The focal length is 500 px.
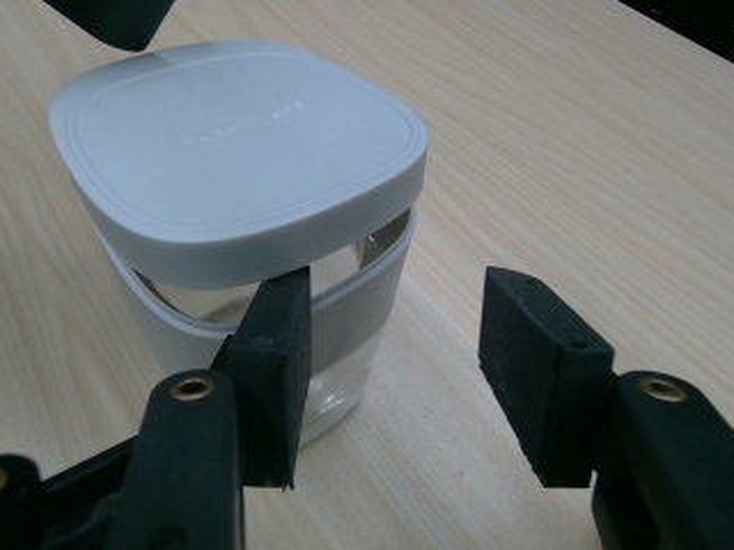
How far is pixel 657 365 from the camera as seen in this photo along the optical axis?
0.23 m

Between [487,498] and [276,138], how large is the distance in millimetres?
152

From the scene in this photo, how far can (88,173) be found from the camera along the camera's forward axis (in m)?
0.11

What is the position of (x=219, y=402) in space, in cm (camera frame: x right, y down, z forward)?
(-1.9, 1.7, 6.5)

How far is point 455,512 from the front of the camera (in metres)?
0.18

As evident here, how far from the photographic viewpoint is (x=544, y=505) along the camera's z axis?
0.623 feet

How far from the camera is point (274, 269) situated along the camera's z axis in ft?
0.31

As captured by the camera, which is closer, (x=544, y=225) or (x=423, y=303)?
(x=423, y=303)

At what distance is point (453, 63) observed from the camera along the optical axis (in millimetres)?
367

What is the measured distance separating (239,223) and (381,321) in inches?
2.28

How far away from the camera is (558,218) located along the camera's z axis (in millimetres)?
284

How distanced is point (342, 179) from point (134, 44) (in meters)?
0.07

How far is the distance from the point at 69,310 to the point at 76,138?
0.13 metres

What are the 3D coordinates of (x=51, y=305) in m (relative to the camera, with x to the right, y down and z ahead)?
(-0.136, 0.013, 0.211)

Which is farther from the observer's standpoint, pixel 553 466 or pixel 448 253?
pixel 448 253

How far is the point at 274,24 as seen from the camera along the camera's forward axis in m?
0.37

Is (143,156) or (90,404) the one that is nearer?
(143,156)

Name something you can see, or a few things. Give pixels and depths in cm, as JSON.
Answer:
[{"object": "container", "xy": [235, 182], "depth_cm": 10.9}]
